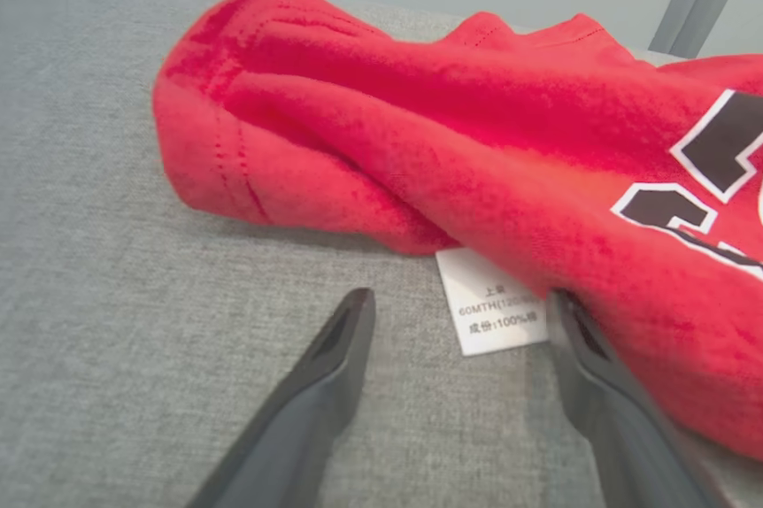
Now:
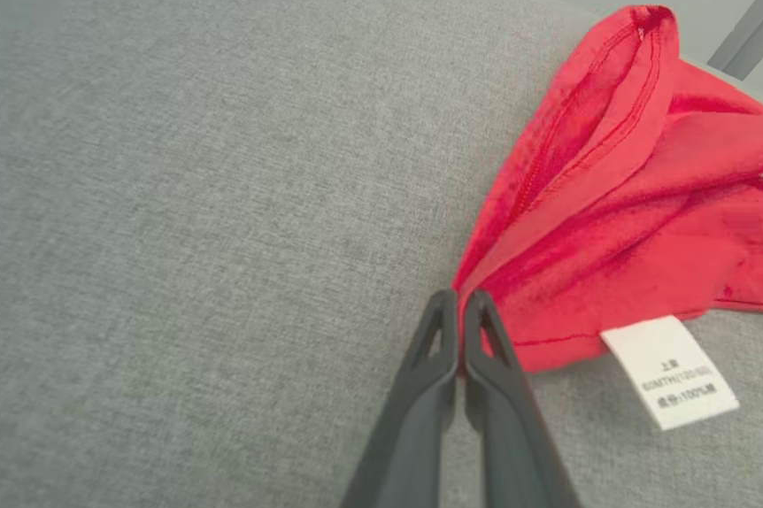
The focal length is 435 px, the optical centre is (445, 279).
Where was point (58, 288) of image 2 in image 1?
out of view
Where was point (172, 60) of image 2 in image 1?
out of view
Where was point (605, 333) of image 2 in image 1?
moved
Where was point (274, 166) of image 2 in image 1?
out of view
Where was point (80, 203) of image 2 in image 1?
out of view
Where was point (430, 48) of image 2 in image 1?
[94, 177]
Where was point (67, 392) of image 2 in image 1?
out of view
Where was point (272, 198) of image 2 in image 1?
out of view
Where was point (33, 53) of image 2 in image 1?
out of view
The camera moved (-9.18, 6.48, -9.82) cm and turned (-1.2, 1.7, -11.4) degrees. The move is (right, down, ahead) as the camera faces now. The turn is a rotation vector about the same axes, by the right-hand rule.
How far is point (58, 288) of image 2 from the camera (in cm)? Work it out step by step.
Match in image 1: out of view, so can't triangulate
Depth ≈ 11.1 cm
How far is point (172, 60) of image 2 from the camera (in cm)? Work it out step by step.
Match in image 1: out of view, so can't triangulate
Depth ≈ 16.7 cm
